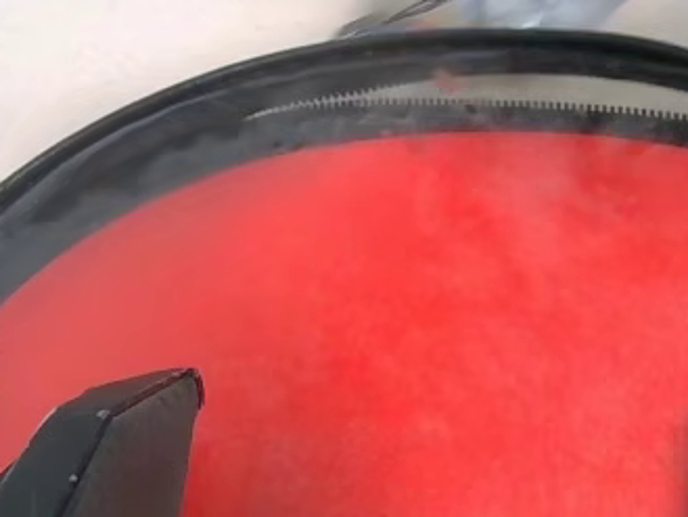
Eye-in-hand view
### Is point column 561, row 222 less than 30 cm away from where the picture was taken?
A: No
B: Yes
B

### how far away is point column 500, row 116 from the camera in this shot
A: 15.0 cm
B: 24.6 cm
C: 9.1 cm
A

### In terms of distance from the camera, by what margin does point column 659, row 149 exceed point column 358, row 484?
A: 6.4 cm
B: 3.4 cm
B

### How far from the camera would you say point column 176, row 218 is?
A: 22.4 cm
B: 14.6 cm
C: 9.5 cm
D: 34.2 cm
B

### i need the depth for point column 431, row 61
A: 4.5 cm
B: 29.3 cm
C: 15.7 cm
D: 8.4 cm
C

